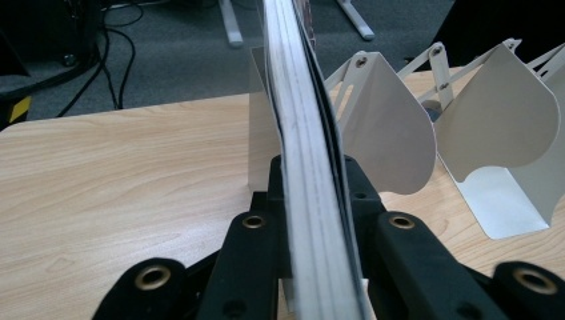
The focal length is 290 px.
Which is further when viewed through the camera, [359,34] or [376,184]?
[359,34]

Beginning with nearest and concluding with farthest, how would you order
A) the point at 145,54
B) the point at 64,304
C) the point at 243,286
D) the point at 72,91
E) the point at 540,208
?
the point at 243,286
the point at 64,304
the point at 540,208
the point at 72,91
the point at 145,54

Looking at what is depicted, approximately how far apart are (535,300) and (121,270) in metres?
0.290

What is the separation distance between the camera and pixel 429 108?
0.421 m

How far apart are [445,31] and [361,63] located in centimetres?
135.2

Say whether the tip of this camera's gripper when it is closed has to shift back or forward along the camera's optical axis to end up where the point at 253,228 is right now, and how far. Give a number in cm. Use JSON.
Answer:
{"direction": "back", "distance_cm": 4.3}

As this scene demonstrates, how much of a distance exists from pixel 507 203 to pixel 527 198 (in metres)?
0.031

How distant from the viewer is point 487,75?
27.5 cm

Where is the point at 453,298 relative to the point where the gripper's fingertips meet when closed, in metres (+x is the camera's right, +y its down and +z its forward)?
(0.020, 0.017, -0.063)

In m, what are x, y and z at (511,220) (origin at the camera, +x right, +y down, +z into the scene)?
(0.264, 0.070, 0.332)

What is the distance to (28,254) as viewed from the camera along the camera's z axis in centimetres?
25.7

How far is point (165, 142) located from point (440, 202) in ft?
1.077

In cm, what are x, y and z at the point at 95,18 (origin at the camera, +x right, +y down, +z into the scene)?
(-86.8, -66.0, 132.8)

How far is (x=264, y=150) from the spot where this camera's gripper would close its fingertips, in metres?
0.112

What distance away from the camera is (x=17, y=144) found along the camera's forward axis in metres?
0.314

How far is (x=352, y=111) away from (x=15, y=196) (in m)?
0.339

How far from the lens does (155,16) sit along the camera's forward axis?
152.0 cm

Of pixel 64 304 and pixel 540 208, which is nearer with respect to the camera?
pixel 64 304

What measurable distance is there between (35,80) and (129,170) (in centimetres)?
123.6

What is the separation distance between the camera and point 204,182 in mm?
315

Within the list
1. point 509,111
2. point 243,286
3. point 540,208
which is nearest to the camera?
point 243,286

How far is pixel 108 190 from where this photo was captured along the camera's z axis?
29.7 centimetres

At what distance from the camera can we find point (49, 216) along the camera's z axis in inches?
10.88

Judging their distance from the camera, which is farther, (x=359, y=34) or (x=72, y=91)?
(x=359, y=34)

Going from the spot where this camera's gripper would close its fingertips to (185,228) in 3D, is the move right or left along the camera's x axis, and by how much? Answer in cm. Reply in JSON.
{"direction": "left", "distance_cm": 10.5}

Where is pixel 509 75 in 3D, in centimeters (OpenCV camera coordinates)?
(20.1, -7.6, 25.4)

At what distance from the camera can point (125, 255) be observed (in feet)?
0.870
